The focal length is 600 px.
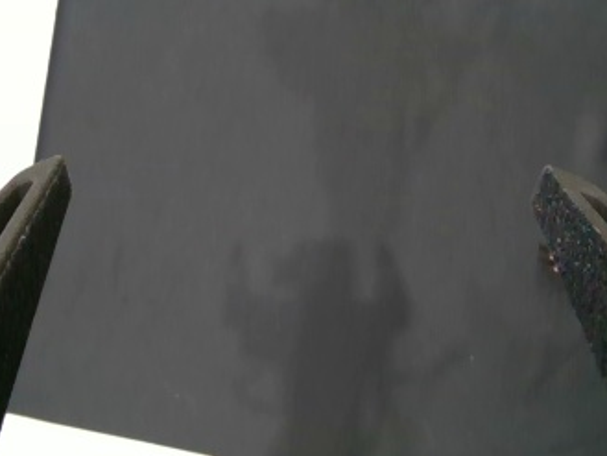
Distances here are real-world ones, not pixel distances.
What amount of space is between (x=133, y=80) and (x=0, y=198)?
391 millimetres

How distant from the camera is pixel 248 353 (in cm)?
46.2

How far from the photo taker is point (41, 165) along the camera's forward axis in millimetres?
112

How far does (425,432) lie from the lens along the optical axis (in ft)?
1.50

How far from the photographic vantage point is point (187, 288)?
1.523 feet

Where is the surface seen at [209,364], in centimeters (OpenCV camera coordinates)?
(-7.4, 10.5, 46.3)

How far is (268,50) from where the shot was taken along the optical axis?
1.508 feet

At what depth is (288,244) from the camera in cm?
46.0

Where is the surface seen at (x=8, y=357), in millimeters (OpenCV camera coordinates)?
(-45, 20, 89)

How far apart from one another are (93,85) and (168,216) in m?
0.12

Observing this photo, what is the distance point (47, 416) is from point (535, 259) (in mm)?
395

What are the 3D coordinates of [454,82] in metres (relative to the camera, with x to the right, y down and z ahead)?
(0.112, -0.109, 0.453)

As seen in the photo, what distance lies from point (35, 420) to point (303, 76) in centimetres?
34.6

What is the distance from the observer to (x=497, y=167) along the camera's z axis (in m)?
0.45

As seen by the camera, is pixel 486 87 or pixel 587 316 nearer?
pixel 587 316

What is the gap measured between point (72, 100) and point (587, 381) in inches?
17.47

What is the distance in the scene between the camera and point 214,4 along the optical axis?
46.1cm

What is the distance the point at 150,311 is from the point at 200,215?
0.279 ft

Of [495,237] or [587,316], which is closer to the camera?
[587,316]

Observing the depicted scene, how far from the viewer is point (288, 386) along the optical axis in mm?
461
